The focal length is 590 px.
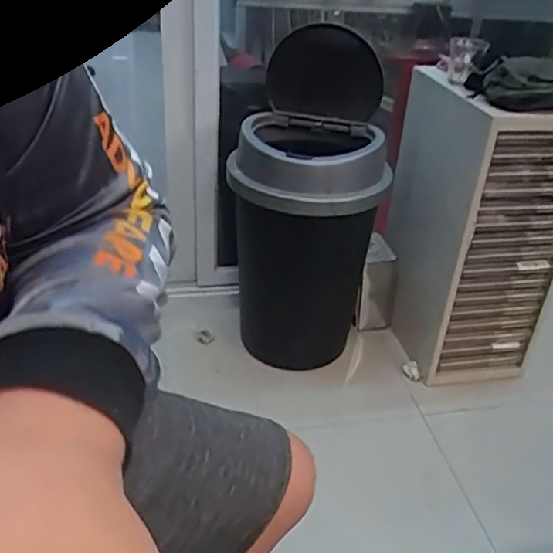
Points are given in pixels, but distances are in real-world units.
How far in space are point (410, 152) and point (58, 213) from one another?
1.19 m

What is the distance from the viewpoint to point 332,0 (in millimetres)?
1544

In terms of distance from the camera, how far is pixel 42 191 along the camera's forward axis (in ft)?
1.08

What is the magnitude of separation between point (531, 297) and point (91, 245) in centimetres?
126.9

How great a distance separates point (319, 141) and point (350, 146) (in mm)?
79

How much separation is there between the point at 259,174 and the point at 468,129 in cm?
43.3

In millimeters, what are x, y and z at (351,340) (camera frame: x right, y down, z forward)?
(210, 180, 1636)

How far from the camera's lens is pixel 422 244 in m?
1.39

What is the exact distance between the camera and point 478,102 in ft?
3.67

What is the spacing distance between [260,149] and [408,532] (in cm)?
87.1

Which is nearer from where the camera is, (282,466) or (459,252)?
(282,466)

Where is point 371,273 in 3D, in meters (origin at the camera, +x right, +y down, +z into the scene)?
(0.265, -0.008, 1.642)

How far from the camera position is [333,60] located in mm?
1273

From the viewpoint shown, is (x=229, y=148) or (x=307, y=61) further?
(x=229, y=148)

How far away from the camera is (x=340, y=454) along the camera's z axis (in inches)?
54.84

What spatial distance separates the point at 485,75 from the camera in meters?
1.14

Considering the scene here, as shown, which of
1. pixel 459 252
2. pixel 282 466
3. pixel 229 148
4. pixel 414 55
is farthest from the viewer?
pixel 414 55

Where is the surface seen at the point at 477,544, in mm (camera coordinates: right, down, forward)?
(405, 539, 1178)

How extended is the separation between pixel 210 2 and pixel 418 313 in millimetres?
869

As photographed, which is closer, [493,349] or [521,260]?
[521,260]

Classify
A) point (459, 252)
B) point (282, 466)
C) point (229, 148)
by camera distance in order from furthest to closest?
point (229, 148) > point (459, 252) > point (282, 466)

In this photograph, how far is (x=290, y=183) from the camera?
1.21m

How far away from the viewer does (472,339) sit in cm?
150.8
